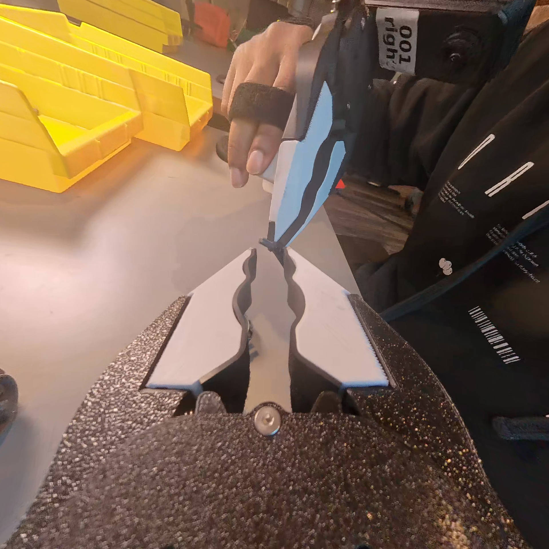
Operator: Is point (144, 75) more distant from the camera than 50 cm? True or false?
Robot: false
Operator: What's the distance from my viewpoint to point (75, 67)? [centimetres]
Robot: 32.6 cm
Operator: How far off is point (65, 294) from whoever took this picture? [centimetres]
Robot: 18.6 cm
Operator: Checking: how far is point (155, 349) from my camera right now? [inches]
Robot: 2.9 in
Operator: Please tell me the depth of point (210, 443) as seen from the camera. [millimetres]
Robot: 48 mm
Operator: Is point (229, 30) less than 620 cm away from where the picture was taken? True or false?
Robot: true
